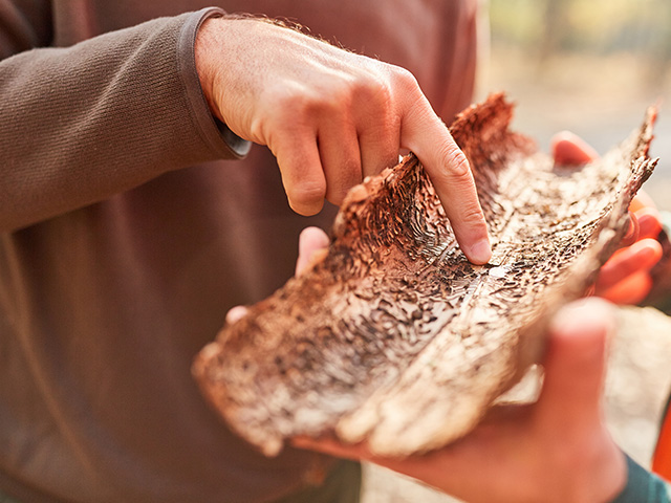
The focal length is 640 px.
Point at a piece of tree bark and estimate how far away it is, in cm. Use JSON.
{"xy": [423, 299], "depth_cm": 34.5}
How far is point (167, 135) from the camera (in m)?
0.35
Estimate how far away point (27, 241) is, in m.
0.44
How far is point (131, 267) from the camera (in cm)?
46.0
